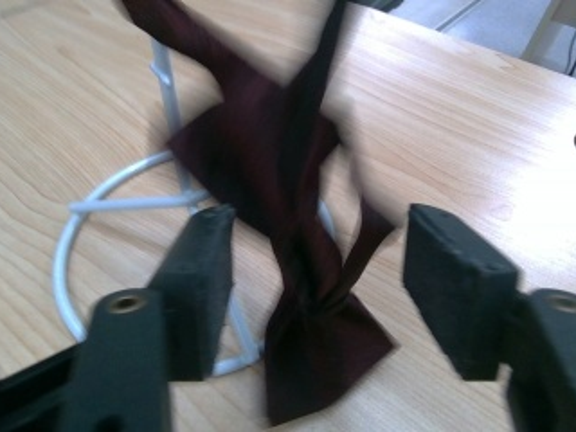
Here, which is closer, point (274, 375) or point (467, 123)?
point (274, 375)

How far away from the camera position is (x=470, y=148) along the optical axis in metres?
0.25

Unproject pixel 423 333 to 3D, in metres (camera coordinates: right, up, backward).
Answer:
(0.060, -0.052, -0.173)

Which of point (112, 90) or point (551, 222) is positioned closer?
point (551, 222)

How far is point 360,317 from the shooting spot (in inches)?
6.66

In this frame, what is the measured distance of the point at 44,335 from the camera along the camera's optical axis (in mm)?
164

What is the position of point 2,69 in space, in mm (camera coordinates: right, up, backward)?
(-217, 112, -296)

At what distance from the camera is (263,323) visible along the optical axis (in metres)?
0.17

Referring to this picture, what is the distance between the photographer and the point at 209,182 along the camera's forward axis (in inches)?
5.19

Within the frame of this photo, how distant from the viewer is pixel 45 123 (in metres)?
0.25

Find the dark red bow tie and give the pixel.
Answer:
[296, 225]

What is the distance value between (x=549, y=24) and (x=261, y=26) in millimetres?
1264

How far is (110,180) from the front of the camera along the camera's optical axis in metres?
0.22

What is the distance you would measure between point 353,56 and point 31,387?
12.33 inches

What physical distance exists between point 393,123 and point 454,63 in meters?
0.10

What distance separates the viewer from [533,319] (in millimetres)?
66

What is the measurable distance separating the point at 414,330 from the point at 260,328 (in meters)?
0.07

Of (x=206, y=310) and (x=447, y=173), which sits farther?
(x=447, y=173)
